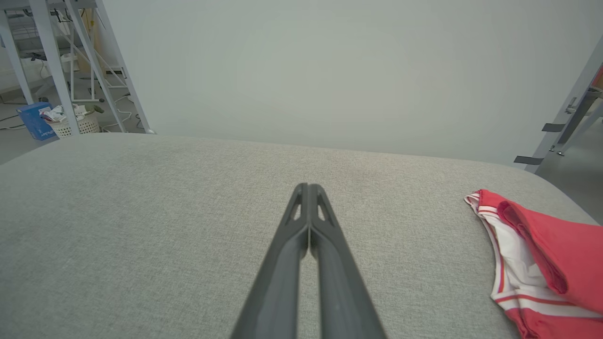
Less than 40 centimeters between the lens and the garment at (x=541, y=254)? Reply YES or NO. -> YES
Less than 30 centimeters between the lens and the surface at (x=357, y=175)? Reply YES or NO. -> NO
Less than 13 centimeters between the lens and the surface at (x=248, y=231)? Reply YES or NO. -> NO
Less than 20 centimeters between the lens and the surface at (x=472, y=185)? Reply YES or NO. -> NO
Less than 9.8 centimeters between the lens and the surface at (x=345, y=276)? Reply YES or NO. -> YES
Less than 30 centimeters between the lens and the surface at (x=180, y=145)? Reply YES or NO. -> NO
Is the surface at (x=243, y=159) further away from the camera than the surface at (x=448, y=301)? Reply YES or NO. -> YES
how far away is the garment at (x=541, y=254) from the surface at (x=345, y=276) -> around 26.3 centimeters
